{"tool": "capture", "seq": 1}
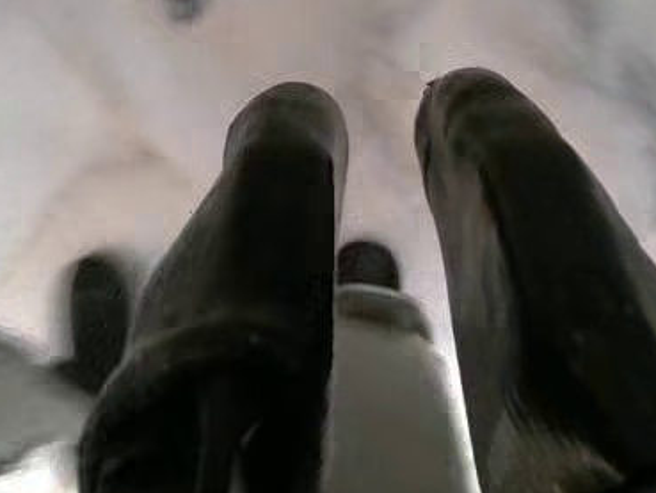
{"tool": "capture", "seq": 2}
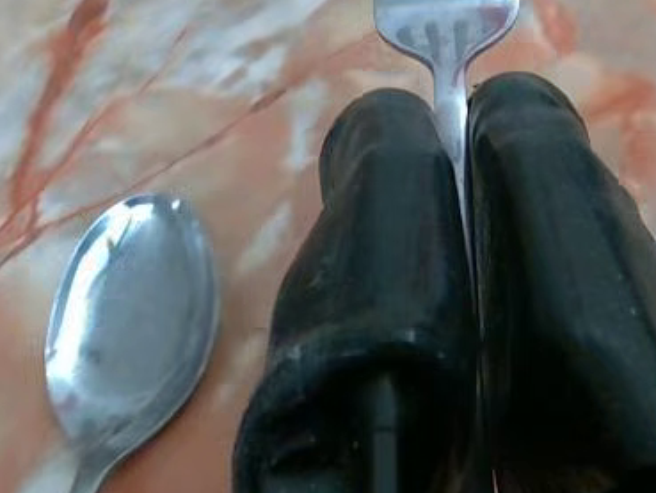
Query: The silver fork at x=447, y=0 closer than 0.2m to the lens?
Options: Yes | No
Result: Yes
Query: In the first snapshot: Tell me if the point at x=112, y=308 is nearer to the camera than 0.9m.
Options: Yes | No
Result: Yes
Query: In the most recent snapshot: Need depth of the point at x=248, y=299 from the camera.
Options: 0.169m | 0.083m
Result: 0.169m
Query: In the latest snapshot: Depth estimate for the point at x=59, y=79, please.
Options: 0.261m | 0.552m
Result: 0.261m
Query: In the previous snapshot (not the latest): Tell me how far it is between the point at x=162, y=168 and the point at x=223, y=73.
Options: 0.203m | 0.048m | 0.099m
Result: 0.099m
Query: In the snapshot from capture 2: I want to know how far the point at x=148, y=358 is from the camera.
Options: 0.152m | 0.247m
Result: 0.152m
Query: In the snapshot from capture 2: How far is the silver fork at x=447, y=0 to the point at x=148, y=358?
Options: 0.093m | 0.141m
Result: 0.093m
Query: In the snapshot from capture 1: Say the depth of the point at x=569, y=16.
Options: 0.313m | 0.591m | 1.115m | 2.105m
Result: 0.591m
